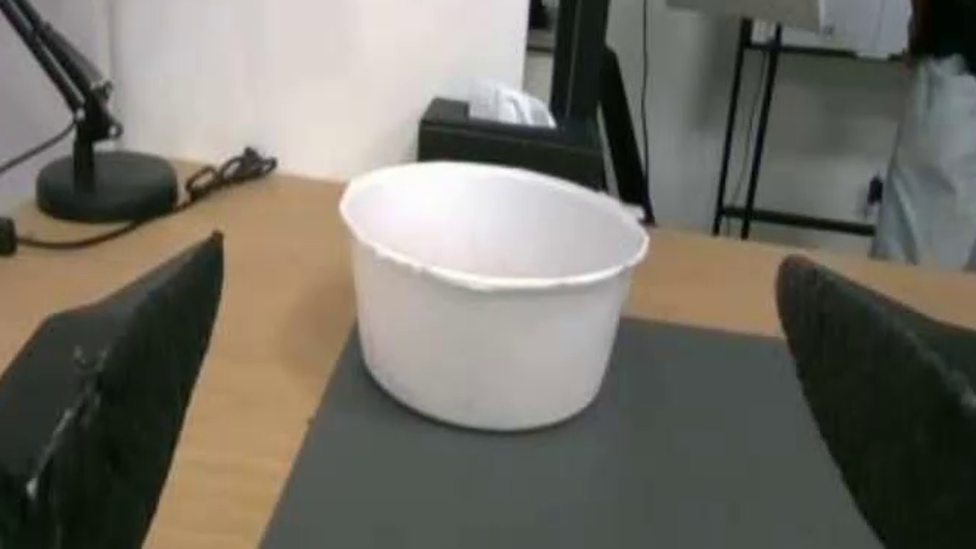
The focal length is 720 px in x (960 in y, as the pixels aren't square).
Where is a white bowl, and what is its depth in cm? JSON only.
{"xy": [459, 323], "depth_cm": 45.0}
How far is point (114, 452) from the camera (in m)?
0.09
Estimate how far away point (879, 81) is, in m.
2.73
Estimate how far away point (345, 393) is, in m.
0.51
